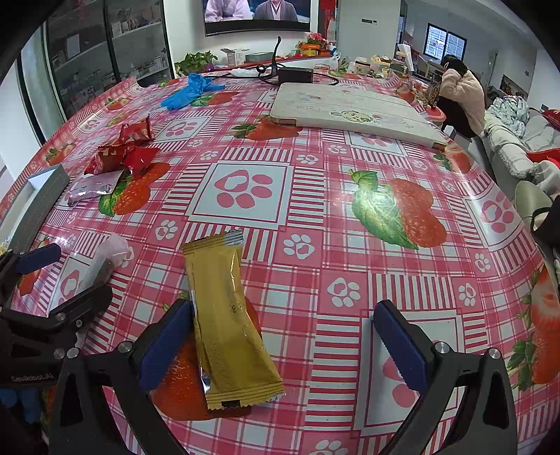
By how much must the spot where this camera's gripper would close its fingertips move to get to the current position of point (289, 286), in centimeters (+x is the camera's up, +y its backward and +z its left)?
(1.0, 1.1, -0.3)

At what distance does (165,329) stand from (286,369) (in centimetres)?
6.0

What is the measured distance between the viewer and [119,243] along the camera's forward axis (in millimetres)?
125

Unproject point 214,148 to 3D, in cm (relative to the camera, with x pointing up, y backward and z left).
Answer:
(9.3, -20.0, 6.9)

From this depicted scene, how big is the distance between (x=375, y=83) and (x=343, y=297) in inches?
20.50

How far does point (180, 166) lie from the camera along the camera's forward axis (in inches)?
7.26

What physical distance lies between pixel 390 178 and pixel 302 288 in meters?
0.131

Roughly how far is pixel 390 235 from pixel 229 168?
5.56 inches

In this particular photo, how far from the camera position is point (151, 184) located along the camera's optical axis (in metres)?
0.172

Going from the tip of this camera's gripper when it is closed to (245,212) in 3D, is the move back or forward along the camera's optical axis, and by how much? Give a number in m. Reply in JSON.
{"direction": "forward", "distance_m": 0.020}

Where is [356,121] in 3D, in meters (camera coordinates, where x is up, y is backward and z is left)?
(0.140, -0.218, -0.089)

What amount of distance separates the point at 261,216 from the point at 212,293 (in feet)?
0.216

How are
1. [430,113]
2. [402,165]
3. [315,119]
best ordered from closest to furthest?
[402,165]
[315,119]
[430,113]

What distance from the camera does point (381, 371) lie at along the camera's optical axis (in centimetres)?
8.9

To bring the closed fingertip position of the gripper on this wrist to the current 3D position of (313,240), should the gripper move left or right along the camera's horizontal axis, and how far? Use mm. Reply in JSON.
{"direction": "right", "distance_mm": 19}

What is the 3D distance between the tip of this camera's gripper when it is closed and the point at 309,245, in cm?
3.6

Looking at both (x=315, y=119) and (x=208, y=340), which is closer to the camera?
(x=208, y=340)

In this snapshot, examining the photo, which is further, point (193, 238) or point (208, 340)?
point (193, 238)

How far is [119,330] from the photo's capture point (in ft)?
0.321

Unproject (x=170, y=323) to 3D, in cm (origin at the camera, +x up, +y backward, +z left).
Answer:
(-3.7, -8.0, 4.9)

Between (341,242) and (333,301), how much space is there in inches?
1.59

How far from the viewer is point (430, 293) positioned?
0.110 metres

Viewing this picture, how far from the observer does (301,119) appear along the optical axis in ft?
0.719

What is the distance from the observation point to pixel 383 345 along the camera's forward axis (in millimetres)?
97

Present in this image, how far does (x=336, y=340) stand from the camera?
10.1 cm

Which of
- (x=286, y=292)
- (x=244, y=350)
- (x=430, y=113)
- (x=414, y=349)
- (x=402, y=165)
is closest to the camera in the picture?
(x=414, y=349)

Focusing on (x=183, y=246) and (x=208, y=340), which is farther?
(x=183, y=246)
